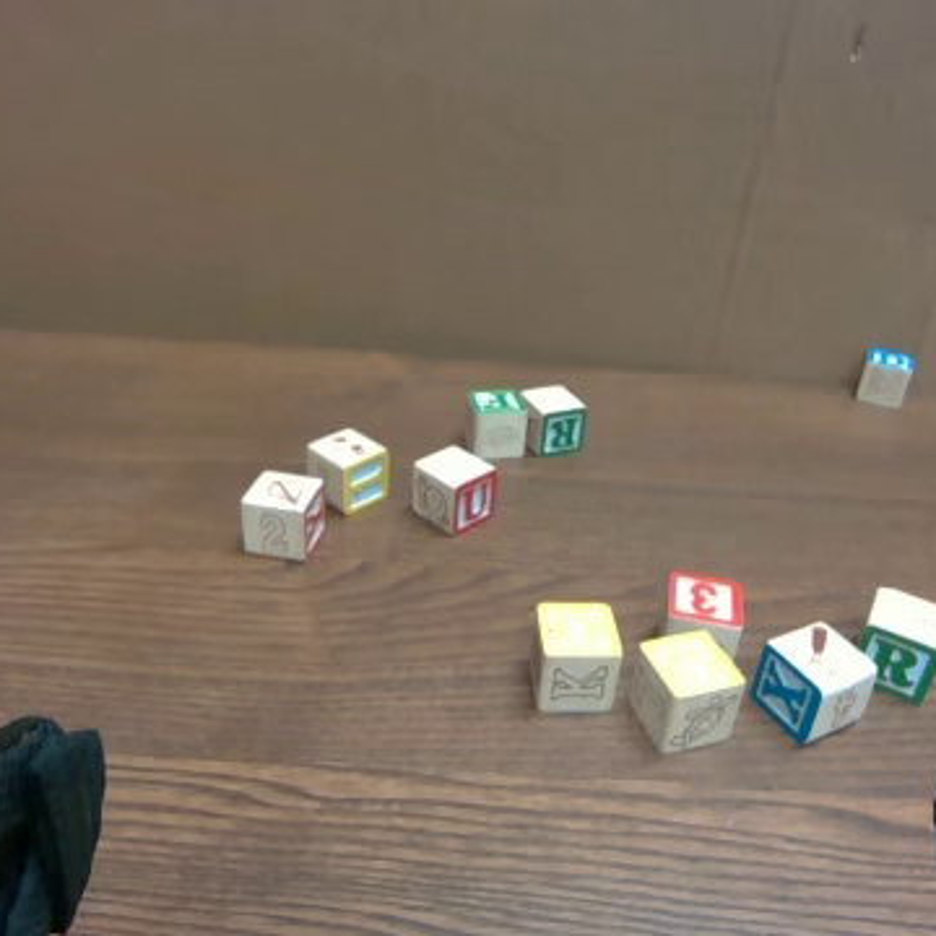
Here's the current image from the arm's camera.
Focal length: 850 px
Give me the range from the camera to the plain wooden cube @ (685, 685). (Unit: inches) ~12.0 in
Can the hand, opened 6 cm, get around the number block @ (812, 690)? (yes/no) Yes
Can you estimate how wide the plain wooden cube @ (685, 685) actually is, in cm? ~4.5 cm
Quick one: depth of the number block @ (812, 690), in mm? ~311 mm
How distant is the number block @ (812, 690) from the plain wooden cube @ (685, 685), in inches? ~1.9 in
